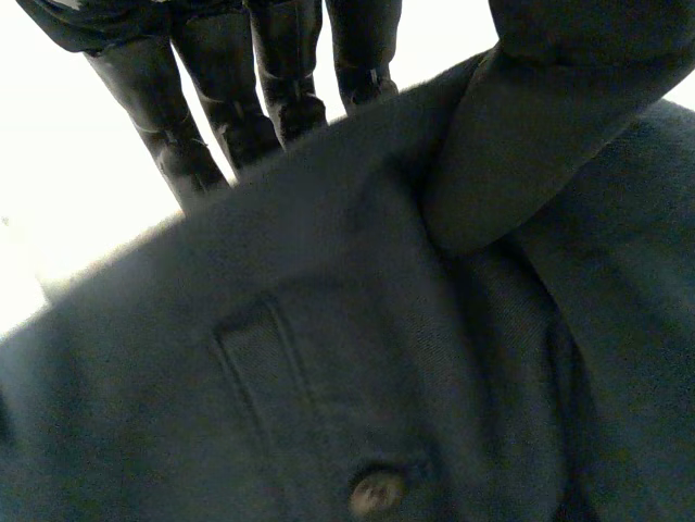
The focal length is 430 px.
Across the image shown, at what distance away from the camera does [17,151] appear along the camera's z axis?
61.7cm

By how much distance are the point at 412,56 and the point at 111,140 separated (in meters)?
0.457

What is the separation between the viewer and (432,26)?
2.074 feet

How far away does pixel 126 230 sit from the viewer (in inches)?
23.38

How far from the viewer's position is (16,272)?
0.567m

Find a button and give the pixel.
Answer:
[377,493]

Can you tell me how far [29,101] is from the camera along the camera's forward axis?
63.1 cm

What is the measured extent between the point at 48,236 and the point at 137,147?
6.94 inches

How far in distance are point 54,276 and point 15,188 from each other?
0.474 feet

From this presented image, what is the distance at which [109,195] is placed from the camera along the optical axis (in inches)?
23.73

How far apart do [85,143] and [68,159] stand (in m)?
0.033

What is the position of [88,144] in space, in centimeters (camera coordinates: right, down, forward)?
(-37.9, -17.6, 61.6)

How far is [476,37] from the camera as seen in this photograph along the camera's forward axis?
0.628 metres

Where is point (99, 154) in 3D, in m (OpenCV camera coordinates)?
(-0.361, -0.159, 0.613)

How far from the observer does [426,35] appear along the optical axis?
63.0 centimetres
